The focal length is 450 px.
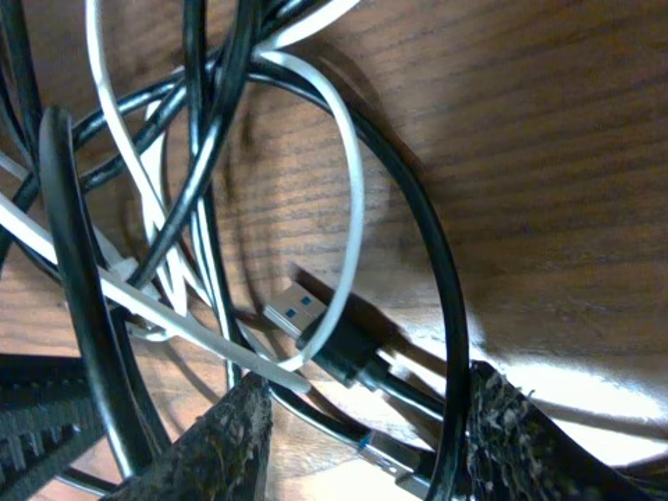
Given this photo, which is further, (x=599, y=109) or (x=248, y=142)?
(x=248, y=142)

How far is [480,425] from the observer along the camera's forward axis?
3.31 inches

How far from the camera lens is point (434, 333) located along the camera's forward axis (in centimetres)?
10.9

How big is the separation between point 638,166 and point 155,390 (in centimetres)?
16.4

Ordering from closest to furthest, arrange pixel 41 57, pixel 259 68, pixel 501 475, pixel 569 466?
pixel 569 466
pixel 501 475
pixel 259 68
pixel 41 57

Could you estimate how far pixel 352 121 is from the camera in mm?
101

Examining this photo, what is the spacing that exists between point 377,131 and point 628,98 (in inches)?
1.93

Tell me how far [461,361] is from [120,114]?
0.106 m

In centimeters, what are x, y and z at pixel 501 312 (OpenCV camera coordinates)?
(3.8, 1.4, 10.0)

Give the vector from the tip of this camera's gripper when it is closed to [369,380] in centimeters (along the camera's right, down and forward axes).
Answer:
(0.4, -0.2, 1.9)

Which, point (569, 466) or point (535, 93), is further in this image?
point (535, 93)

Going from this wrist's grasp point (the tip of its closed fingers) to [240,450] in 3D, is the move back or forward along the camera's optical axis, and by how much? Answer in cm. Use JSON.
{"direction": "back", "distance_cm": 2.0}

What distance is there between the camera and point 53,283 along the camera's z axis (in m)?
0.182

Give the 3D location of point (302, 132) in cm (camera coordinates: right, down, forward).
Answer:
(-0.8, -2.9, 11.2)

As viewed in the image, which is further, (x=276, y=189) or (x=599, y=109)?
(x=276, y=189)

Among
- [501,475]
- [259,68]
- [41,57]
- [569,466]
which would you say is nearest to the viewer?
[569,466]

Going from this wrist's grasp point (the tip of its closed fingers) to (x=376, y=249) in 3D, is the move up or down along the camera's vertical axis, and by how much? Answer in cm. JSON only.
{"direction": "up", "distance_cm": 3.5}

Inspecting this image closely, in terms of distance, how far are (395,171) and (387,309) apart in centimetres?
3.5

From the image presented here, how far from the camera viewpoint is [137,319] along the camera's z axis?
15.6 cm

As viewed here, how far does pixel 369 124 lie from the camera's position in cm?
10.1

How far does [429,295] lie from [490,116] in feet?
0.140

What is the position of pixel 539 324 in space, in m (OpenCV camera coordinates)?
(0.045, 0.016, 0.096)

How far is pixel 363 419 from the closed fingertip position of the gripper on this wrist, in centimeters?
3.4

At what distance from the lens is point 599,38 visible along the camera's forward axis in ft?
0.257

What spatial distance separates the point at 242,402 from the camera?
80 millimetres

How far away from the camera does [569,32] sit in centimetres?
8.0

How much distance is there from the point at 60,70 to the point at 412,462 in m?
0.160
